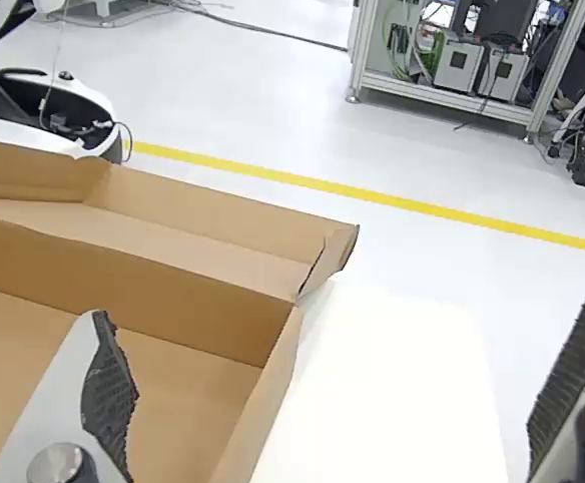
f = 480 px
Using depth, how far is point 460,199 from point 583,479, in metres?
2.20 m
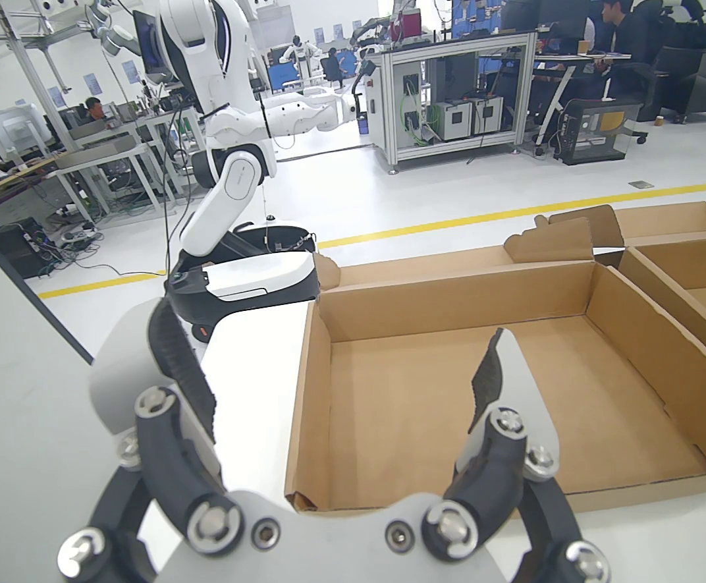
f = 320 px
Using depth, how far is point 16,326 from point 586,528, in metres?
0.66 m
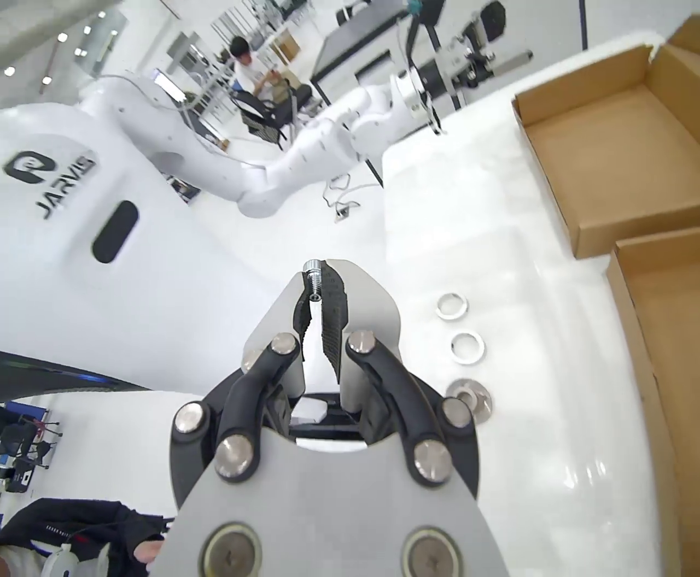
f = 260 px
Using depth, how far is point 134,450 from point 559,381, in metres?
2.70 m
